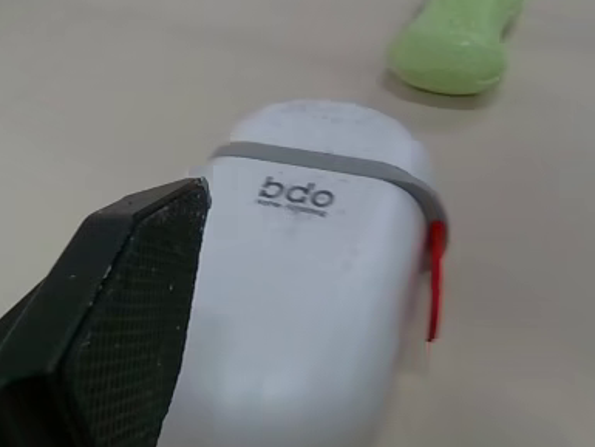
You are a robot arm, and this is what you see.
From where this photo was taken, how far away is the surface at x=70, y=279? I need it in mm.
70 millimetres.

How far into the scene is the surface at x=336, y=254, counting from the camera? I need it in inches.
5.8 inches.

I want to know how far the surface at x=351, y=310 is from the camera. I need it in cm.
13.9 centimetres.

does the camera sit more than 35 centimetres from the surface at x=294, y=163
No.

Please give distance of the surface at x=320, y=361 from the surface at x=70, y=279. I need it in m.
0.074 metres.

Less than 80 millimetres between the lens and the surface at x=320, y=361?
No.

